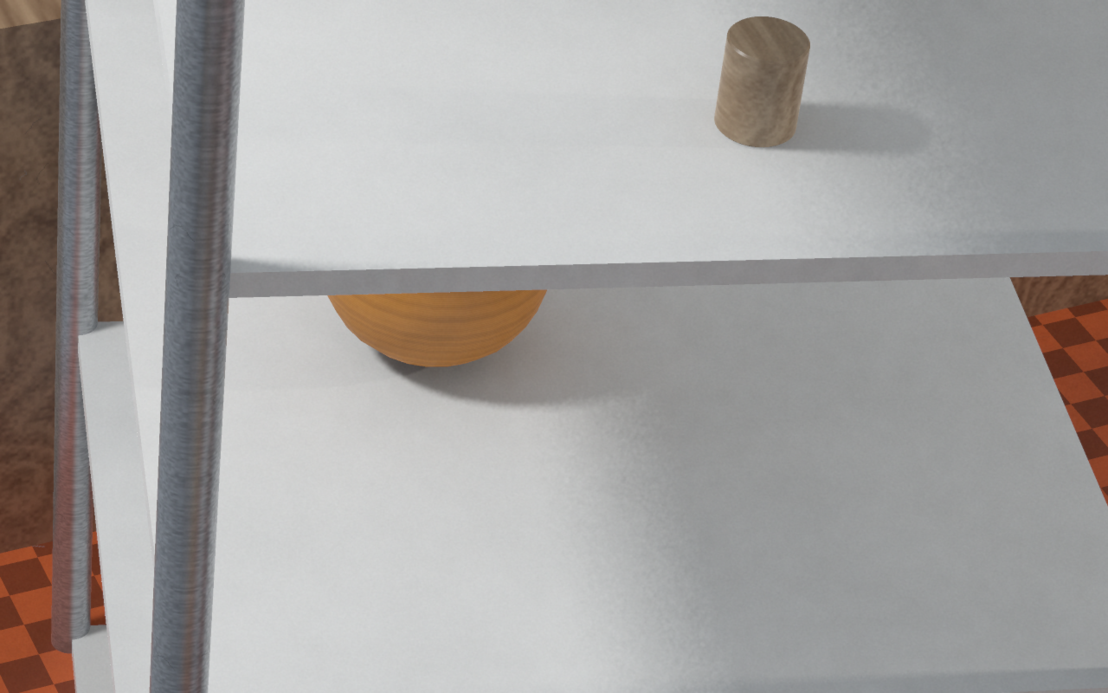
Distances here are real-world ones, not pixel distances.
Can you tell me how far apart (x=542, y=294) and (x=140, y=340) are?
0.106 meters

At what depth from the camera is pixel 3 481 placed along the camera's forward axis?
1.246m

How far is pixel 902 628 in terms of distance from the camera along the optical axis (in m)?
0.875

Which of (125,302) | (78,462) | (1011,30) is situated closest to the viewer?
(1011,30)

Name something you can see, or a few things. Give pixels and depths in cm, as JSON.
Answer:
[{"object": "cylinder", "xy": [762, 81], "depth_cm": 78.3}]

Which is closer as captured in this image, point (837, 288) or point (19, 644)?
point (837, 288)

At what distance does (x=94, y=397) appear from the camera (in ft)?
3.675

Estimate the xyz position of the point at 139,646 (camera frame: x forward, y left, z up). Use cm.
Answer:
(103.5, 12.0, -8.7)

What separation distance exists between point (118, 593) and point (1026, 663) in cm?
30.4

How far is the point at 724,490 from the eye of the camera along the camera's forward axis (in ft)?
2.981

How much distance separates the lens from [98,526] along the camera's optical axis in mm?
1074

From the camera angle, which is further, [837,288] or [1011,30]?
[837,288]

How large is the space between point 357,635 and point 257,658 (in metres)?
0.026

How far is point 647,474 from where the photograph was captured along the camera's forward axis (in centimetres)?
91.1

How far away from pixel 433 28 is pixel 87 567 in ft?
1.438

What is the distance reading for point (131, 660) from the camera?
3.381ft

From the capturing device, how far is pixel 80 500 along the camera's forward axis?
1187 millimetres

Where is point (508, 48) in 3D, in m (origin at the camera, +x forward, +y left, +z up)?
(0.815, 0.010, 0.068)
